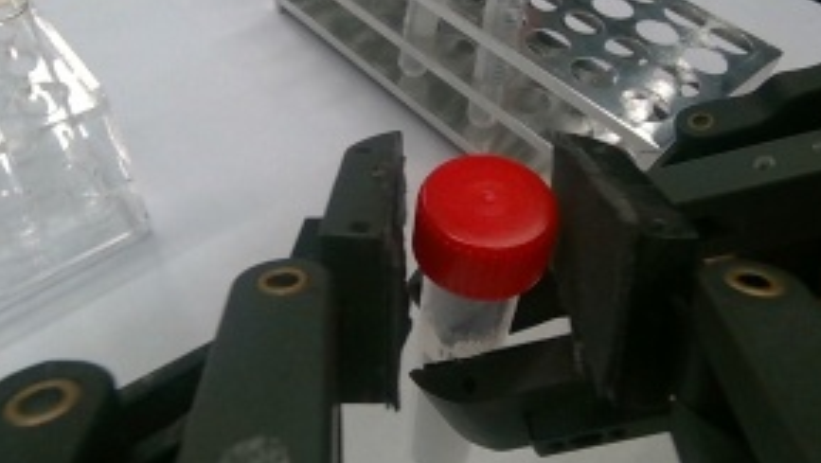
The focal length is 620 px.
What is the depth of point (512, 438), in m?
0.109
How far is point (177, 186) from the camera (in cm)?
27.5
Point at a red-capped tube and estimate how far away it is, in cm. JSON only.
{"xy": [481, 262], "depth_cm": 9.2}
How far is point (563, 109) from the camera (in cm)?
25.9
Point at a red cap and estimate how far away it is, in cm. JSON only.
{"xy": [487, 222], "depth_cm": 9.4}
